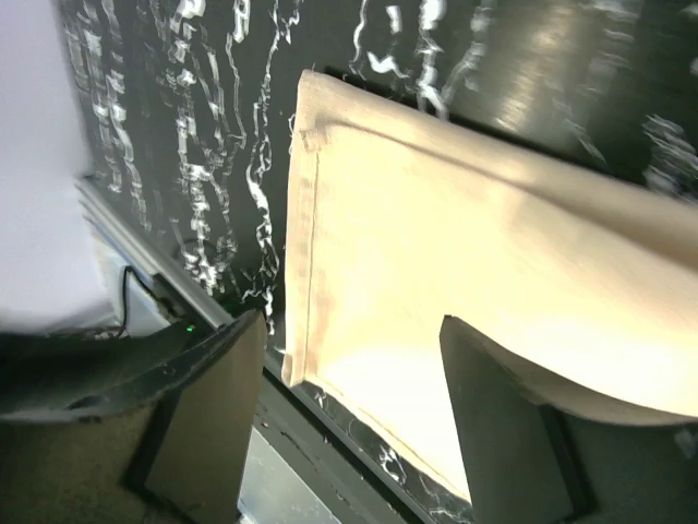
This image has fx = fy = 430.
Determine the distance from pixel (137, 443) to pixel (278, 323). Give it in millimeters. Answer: 328 mm
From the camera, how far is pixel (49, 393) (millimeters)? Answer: 203 mm
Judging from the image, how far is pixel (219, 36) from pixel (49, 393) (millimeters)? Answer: 232 mm
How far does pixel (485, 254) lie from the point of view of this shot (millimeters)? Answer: 211 mm
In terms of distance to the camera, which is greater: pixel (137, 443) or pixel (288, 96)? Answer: Pixel (288, 96)
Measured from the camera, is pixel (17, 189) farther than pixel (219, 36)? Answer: Yes
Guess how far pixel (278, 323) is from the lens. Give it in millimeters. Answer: 389 mm
